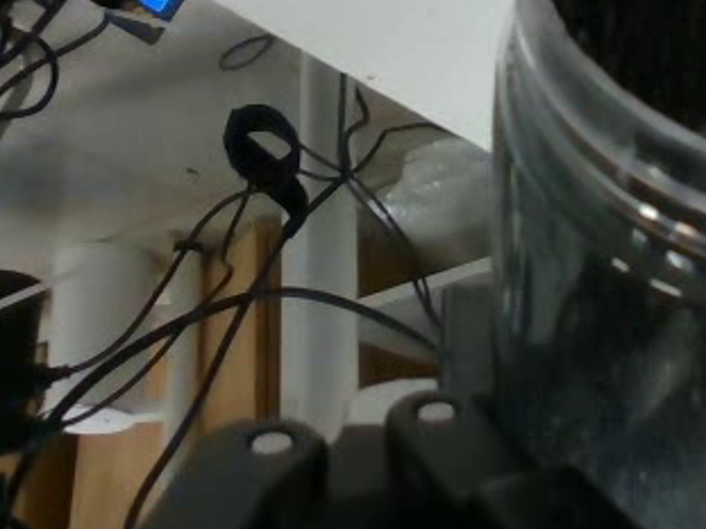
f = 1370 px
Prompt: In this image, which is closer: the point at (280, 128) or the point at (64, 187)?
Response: the point at (280, 128)

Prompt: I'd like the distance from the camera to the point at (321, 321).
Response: 89.1 centimetres

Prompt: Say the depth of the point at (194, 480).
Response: 13.4 centimetres

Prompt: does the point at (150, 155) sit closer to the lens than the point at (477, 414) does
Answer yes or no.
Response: no

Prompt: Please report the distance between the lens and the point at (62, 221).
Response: 191.0 centimetres

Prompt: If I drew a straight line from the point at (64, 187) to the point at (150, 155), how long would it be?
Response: 14.7 centimetres

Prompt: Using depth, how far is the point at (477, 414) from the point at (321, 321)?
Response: 74.6 centimetres

